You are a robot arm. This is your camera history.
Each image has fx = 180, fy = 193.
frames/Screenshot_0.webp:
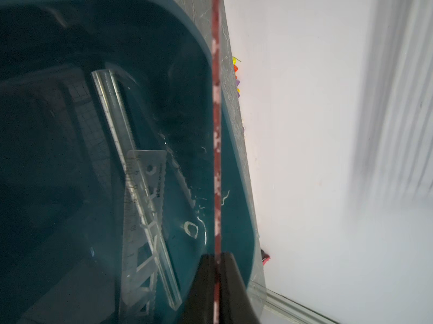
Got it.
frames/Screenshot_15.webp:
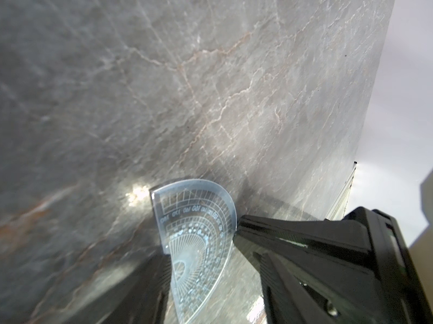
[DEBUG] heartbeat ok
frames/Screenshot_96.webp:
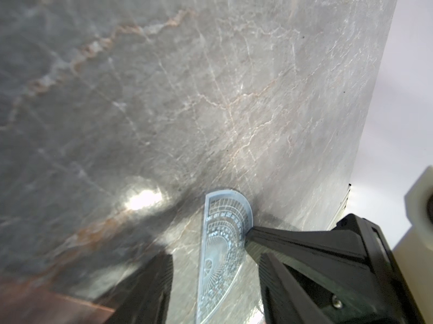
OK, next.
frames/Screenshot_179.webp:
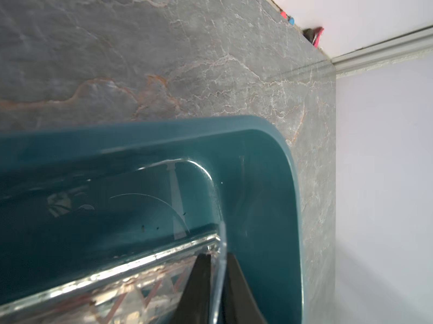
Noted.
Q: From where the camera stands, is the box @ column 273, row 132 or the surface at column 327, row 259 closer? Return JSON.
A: {"result": "box @ column 273, row 132"}
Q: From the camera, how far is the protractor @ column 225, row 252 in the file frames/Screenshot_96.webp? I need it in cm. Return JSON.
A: {"result_cm": 13.6}
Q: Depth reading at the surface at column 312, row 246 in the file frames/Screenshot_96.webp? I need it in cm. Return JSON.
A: {"result_cm": 11.9}
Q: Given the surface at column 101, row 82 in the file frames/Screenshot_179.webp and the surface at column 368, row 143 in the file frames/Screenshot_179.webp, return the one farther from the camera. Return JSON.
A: {"result": "surface at column 368, row 143 in the file frames/Screenshot_179.webp"}
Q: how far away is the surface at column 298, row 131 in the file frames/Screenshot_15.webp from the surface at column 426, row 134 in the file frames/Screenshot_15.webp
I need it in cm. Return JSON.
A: {"result_cm": 40.4}
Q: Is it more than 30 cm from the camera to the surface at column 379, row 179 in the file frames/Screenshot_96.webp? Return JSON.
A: {"result": true}
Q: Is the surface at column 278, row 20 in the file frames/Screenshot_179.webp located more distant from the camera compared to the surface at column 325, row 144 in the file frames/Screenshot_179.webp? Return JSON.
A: {"result": false}
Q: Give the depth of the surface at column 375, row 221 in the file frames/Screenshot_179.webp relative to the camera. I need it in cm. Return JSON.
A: {"result_cm": 44.3}
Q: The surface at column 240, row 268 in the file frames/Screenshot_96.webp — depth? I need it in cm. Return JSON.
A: {"result_cm": 16.2}
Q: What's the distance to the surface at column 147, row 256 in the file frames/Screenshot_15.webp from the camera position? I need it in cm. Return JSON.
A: {"result_cm": 8.9}
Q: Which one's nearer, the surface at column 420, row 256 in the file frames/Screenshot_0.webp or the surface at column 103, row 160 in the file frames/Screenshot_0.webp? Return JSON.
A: {"result": "surface at column 103, row 160 in the file frames/Screenshot_0.webp"}
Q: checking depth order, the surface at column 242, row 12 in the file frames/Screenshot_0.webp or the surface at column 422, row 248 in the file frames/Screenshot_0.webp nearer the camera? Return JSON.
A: {"result": "surface at column 242, row 12 in the file frames/Screenshot_0.webp"}
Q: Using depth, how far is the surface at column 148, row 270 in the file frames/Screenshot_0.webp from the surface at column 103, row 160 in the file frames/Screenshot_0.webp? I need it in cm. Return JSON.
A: {"result_cm": 9.4}
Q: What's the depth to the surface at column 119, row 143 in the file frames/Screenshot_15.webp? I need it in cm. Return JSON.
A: {"result_cm": 6.6}
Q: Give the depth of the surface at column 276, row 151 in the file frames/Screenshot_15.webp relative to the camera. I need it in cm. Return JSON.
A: {"result_cm": 15.3}
